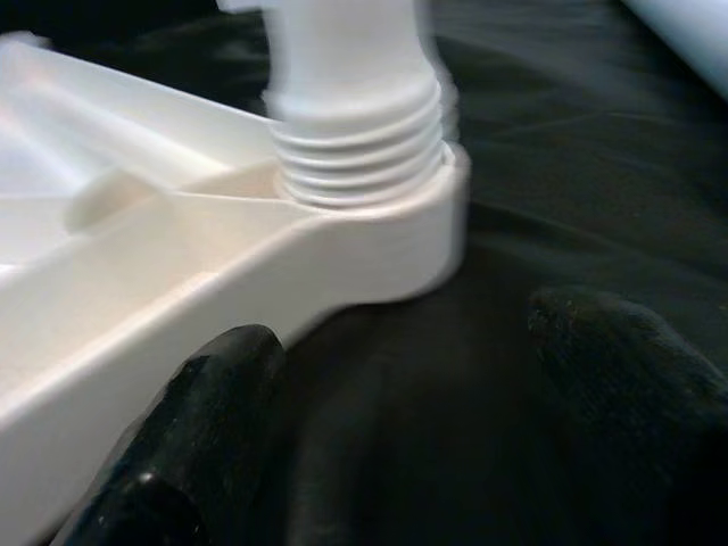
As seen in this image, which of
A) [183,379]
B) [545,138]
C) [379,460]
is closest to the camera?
[183,379]

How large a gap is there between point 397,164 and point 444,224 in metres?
0.028

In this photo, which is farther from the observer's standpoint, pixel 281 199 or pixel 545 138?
pixel 545 138

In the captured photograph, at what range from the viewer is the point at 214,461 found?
2.52 inches

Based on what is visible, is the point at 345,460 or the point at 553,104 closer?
the point at 345,460

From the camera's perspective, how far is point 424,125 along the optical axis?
0.387ft

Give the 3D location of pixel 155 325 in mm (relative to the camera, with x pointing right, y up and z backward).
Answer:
(-46, -13, -101)

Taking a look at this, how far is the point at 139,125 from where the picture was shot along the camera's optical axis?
24.4cm

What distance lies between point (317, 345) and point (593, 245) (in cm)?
9.9

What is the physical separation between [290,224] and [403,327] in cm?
4.4

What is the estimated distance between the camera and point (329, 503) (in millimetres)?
101

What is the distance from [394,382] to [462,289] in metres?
0.039

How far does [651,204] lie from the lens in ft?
0.565

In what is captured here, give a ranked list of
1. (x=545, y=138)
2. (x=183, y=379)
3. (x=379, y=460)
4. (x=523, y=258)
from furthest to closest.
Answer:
(x=545, y=138) → (x=523, y=258) → (x=379, y=460) → (x=183, y=379)

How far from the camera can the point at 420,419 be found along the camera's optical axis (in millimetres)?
114

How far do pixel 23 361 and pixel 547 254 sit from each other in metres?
0.158

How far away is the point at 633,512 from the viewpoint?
0.220 feet

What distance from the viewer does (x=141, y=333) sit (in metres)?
0.099

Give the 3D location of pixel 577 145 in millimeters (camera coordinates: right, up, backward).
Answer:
(100, 58, -217)

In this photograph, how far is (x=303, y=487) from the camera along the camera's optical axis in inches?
4.08

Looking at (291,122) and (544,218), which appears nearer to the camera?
(291,122)

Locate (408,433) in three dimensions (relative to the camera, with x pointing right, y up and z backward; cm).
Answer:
(1.1, -4.0, -11.1)

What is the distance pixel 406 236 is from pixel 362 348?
3.4 centimetres
